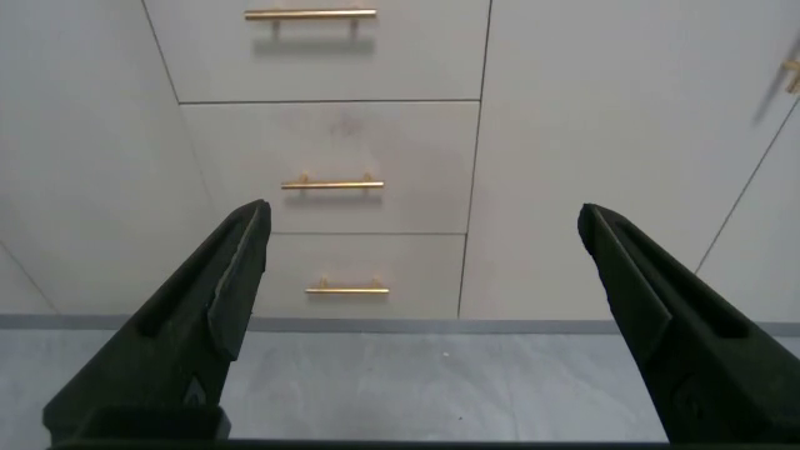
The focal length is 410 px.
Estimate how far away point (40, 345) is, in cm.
85.4
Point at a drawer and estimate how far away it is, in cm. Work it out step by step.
Pixel: (404, 55)
Edges: (163, 51), (483, 51)
Size in pixels = 483 - 163 = 320 px
Real size ≈ 40.1 cm
Distance = focal length × real size / size in pixels = 410 × 40.1 / 320 = 51.4 cm
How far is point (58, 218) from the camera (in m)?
0.709
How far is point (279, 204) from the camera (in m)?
0.667
